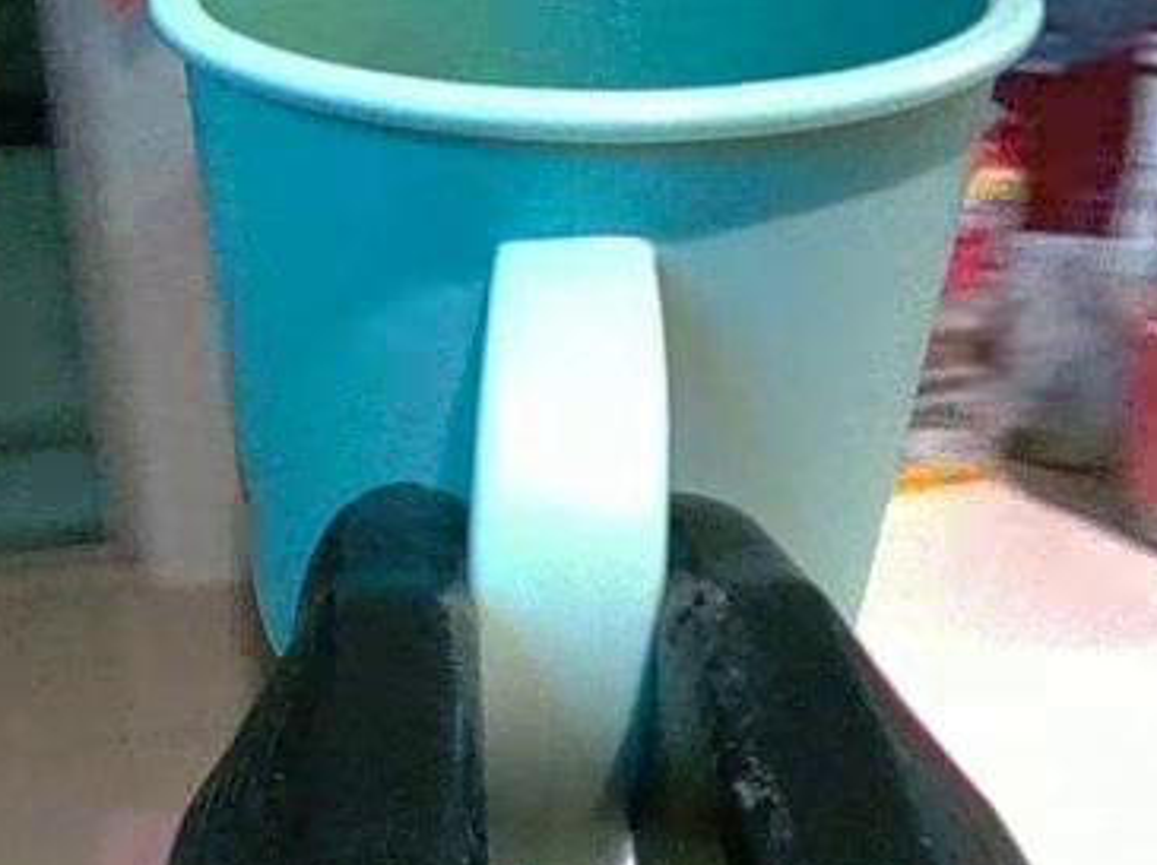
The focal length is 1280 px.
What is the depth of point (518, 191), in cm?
9.7
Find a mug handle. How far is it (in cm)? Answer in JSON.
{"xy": [568, 549], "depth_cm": 7.7}
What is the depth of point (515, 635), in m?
0.078
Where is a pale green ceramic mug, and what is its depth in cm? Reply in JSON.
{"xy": [581, 166], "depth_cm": 9.5}
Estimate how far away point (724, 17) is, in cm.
16.3
